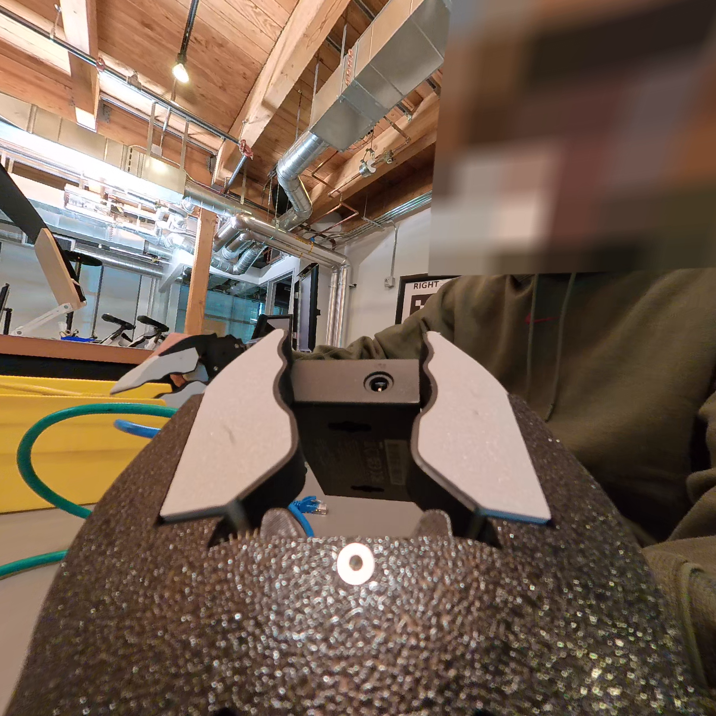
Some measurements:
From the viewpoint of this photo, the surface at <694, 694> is 13.9 cm away.
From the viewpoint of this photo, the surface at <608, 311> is 33.3 cm away.
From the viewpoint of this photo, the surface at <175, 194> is 318.3 cm away.
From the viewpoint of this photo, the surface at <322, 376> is 11.8 cm away.
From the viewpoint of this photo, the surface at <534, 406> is 37.9 cm away.
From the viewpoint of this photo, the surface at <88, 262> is 338.3 cm away.
